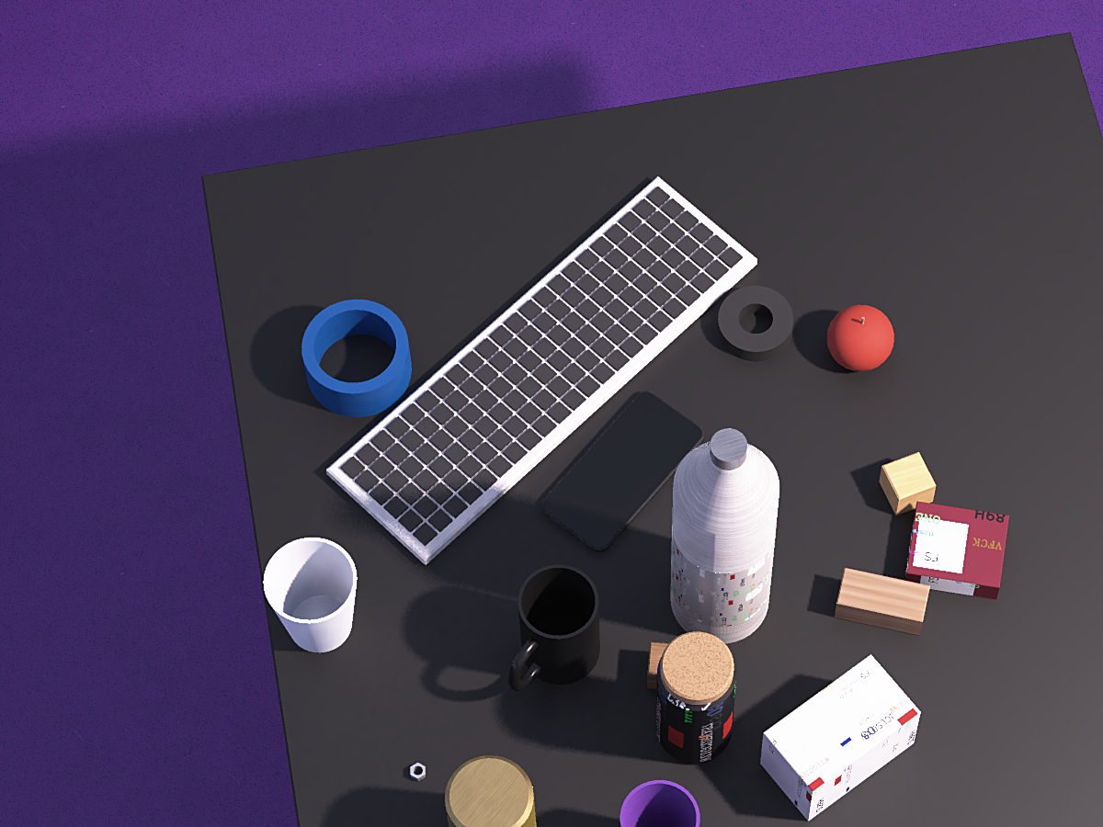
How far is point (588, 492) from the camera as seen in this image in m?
2.81

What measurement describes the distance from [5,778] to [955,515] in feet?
4.48

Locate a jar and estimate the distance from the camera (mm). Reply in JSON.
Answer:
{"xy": [695, 697], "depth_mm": 2567}

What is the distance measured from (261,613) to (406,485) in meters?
0.95

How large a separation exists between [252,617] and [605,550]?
1022mm

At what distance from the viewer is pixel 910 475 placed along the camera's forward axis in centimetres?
277.9

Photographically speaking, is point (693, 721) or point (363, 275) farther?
point (363, 275)

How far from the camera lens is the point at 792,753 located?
262.1 centimetres

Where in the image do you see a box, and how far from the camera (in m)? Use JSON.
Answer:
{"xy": [957, 549], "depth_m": 2.755}

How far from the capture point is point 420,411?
2.84 meters

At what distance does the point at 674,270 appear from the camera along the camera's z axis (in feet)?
9.53

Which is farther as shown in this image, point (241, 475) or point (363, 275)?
point (241, 475)

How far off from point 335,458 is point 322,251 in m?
0.22

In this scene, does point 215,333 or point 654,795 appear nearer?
point 654,795

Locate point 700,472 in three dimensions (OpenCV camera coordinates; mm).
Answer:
(122, 48, 2524)

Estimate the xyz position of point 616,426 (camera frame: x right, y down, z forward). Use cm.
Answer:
(5.9, 1.2, 284.0)

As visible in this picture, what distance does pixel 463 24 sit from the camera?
161.32 inches

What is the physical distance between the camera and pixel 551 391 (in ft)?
9.36

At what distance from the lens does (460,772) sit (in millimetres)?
2585
